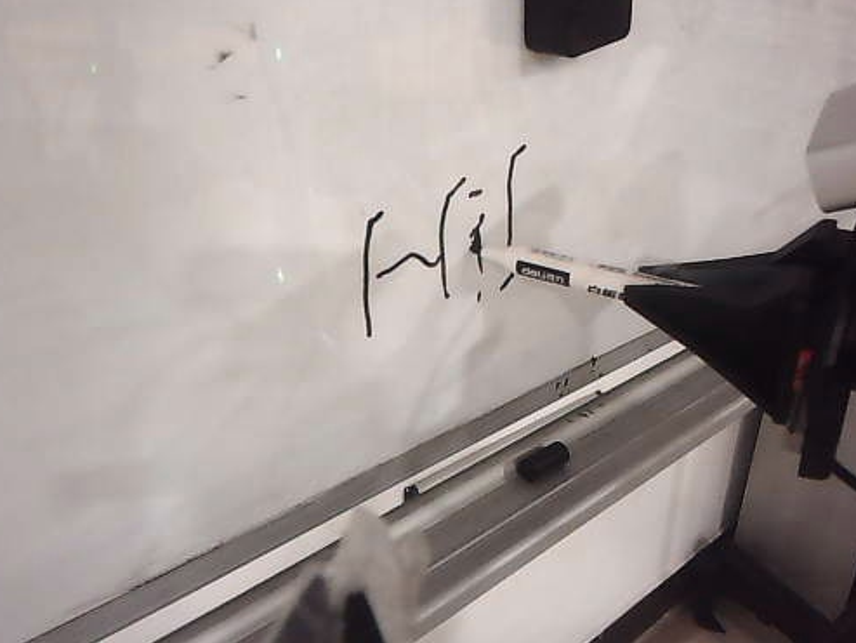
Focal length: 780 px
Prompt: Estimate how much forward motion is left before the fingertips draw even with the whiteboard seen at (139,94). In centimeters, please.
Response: 11.3 cm

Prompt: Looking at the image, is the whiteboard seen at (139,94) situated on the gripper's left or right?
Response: left

